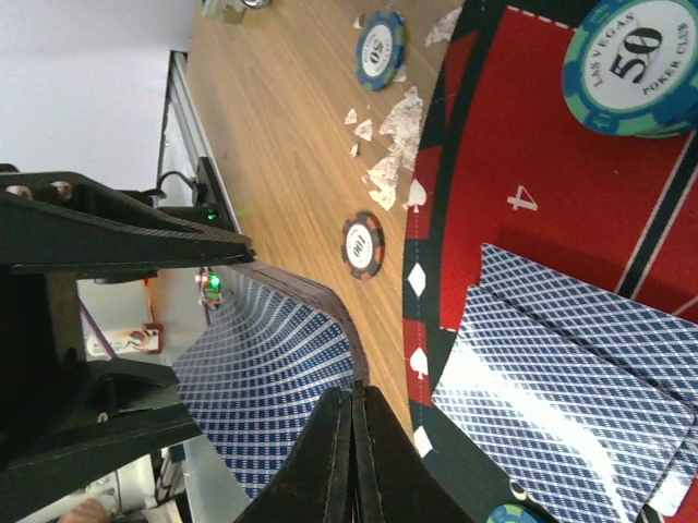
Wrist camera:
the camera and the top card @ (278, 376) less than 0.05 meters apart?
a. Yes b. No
b
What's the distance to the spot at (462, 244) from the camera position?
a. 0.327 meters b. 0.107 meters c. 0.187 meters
c
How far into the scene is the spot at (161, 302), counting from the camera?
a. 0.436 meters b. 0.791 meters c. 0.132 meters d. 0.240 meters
b
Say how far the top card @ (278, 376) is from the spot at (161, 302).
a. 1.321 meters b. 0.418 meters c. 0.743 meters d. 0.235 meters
c
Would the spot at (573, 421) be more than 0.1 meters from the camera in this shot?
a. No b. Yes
b
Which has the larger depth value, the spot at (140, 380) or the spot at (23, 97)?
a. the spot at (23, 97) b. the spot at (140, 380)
a
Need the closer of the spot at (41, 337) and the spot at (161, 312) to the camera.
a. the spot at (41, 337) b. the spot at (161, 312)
a
